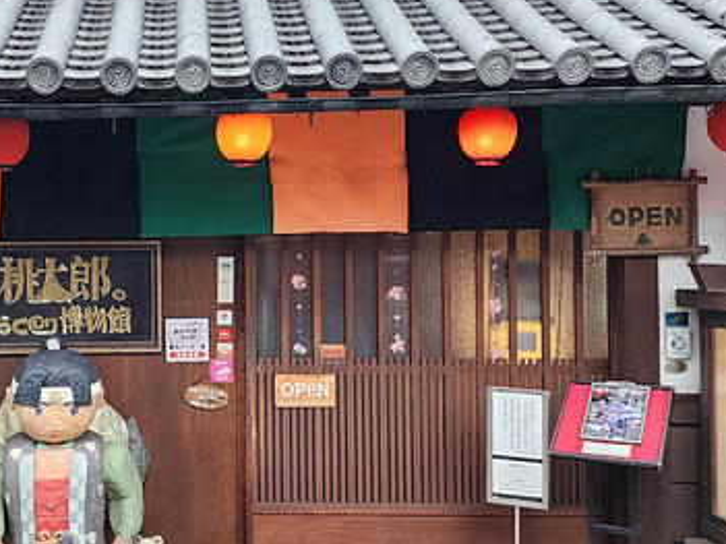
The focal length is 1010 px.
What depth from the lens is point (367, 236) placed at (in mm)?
7829

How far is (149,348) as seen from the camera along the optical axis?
761cm

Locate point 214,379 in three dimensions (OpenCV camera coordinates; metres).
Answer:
(-1.15, 0.83, 7.74)

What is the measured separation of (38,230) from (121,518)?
2.09 metres

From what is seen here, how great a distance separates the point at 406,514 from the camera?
25.8 ft

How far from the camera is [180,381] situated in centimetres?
771

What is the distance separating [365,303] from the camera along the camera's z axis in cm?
785

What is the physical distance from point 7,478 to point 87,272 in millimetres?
1832

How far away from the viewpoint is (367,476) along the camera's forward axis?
7.84 m

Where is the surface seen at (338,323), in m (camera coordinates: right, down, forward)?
(-0.21, 0.39, 7.82)

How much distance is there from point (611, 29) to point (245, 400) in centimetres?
369

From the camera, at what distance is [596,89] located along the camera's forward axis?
5.80 m

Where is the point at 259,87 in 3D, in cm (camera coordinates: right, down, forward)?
(-55, -98, 533)

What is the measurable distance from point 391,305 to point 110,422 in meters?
2.37

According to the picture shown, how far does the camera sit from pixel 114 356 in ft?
24.8

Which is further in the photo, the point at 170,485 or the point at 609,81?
the point at 170,485

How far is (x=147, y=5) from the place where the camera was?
6502 millimetres

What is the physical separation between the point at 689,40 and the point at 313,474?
399 cm

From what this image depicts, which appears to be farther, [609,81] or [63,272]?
[63,272]

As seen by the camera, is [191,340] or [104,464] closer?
[104,464]

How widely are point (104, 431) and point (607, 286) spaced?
393 cm
